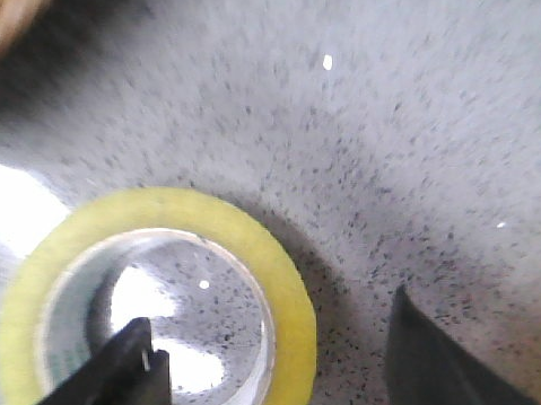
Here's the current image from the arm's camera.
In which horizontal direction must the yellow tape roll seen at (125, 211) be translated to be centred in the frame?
right

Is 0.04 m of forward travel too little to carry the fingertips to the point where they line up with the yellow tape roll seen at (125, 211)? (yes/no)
Yes

